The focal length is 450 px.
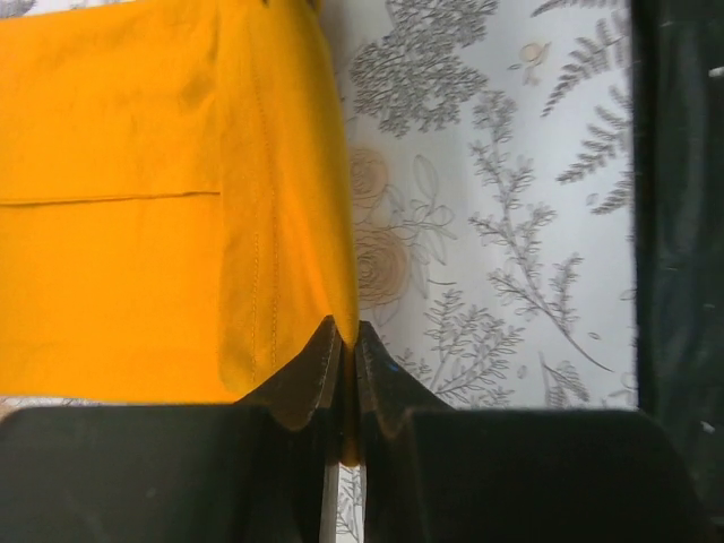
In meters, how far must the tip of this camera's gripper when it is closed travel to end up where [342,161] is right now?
0.072

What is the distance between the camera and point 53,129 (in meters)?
0.229

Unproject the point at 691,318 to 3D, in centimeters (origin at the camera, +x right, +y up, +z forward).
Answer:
(14.0, -1.8, 18.1)

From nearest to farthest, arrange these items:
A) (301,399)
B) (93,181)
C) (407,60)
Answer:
(301,399)
(407,60)
(93,181)

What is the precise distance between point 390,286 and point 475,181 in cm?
6.0

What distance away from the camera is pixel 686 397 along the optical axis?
0.598ft

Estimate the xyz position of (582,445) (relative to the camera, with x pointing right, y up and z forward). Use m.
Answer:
(0.017, -0.012, 0.032)

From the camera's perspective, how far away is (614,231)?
0.185 metres

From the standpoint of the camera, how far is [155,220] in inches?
8.59

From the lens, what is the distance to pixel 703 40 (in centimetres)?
17.6

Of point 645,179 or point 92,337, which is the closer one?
point 645,179

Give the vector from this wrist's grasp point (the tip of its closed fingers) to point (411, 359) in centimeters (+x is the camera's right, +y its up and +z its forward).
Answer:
(2.8, -2.0, 5.4)

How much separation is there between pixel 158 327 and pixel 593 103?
0.222 m

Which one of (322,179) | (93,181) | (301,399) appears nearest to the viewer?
(301,399)

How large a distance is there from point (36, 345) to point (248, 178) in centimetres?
14.9

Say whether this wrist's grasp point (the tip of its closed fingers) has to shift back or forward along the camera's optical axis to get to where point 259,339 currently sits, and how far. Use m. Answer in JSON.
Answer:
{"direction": "forward", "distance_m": 0.057}

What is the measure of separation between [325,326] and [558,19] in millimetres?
164

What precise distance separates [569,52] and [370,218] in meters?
0.109

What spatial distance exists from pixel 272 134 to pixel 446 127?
7.7 cm

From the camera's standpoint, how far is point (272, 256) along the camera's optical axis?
203 mm

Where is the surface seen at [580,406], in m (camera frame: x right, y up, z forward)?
(0.100, -0.058, 0.193)

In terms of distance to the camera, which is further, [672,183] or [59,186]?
[59,186]

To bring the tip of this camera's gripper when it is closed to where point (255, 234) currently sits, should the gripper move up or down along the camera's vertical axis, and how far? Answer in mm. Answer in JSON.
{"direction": "up", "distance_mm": 37}

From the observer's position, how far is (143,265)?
0.721 feet

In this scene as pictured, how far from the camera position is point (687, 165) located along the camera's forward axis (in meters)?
0.179

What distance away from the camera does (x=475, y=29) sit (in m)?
0.192
